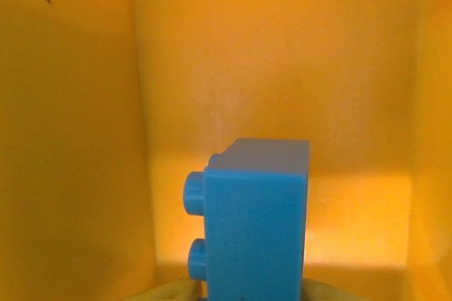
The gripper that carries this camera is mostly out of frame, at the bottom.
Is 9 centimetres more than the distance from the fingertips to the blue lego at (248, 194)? Yes
